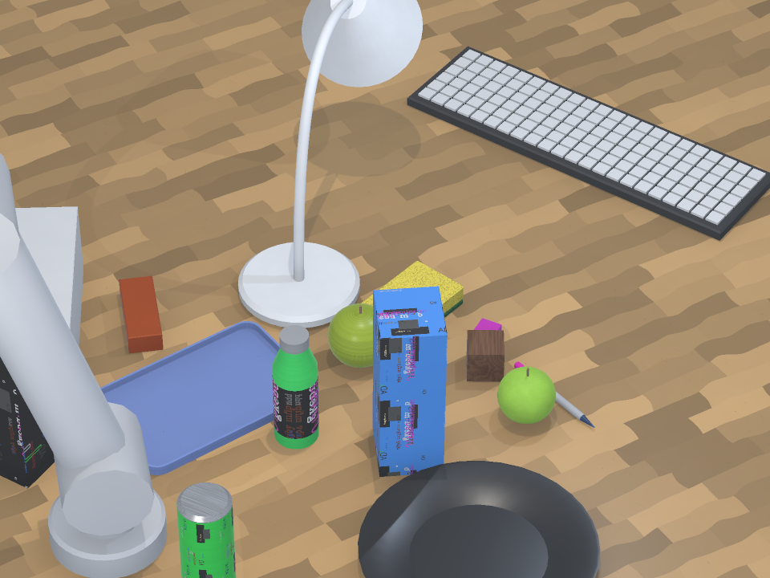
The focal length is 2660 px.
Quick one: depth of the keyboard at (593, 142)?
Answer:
10.3 ft.
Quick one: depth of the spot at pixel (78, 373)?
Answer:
8.2 ft.
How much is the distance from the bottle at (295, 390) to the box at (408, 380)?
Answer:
0.4 ft.
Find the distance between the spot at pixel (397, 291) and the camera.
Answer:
8.7 ft.
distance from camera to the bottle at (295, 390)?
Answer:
8.9 ft.
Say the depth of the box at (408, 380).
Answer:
8.7 ft.
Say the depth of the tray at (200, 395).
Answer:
9.3 ft.
